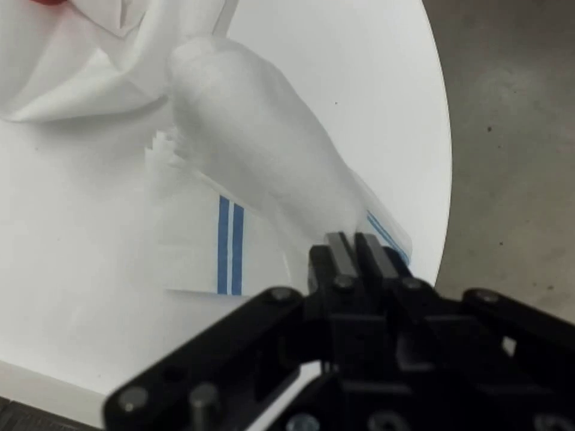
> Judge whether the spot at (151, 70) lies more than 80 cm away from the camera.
no
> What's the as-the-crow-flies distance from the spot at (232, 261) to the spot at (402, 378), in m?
About 0.351 m.
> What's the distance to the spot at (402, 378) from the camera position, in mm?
Looks like 92 mm.
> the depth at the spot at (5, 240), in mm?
447 mm from the camera.
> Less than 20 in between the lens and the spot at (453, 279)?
no
